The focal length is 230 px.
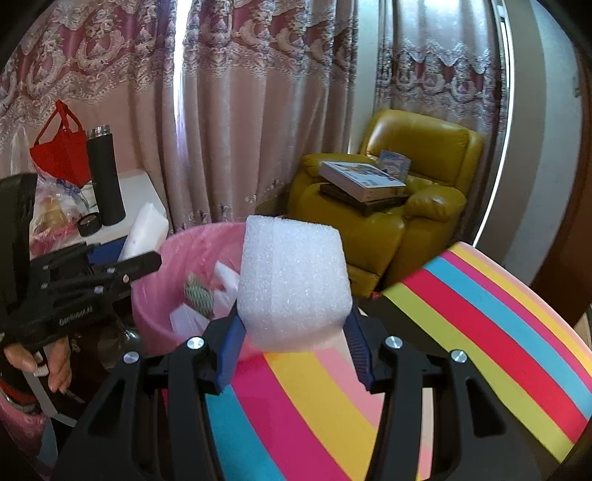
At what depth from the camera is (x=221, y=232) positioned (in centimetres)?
36.5

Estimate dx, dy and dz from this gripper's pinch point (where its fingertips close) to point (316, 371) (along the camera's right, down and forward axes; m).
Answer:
(0.019, 0.090, 0.070)

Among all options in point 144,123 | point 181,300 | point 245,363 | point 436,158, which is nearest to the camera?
point 245,363

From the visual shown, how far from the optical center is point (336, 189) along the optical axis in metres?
1.053

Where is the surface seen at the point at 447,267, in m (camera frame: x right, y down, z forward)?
(0.270, 0.043, 0.341)

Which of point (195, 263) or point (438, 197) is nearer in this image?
point (195, 263)

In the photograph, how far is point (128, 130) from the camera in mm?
713

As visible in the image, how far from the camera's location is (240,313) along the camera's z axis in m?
0.094

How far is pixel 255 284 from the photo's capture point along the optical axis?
10.0 cm

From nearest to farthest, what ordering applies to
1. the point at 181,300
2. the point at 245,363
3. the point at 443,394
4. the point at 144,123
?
the point at 443,394 < the point at 245,363 < the point at 181,300 < the point at 144,123

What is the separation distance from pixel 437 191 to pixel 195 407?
3.690 ft

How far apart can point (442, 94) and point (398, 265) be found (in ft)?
4.509

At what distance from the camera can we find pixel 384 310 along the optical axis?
0.878 ft

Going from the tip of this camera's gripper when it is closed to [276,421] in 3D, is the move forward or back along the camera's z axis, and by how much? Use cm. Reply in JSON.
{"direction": "forward", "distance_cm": 2.5}

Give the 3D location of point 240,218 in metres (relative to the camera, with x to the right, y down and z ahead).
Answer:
(-0.308, -0.135, 1.238)

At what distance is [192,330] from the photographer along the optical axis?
26.1 cm

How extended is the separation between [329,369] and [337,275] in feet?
0.487

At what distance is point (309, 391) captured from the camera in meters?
0.181

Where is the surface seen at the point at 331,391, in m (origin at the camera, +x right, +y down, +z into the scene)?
(0.034, 0.140, 0.180)

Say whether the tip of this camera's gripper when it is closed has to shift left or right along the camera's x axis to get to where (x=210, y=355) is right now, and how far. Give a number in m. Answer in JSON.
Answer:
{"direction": "left", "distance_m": 0.032}

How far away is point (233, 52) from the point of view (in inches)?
29.93

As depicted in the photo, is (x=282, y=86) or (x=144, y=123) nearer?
(x=144, y=123)

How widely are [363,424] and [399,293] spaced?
7.51 inches

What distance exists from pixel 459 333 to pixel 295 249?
0.873 feet

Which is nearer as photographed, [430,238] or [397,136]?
[430,238]

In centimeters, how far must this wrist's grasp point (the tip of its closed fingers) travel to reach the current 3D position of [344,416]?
12.9

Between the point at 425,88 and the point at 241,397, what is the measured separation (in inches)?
78.23
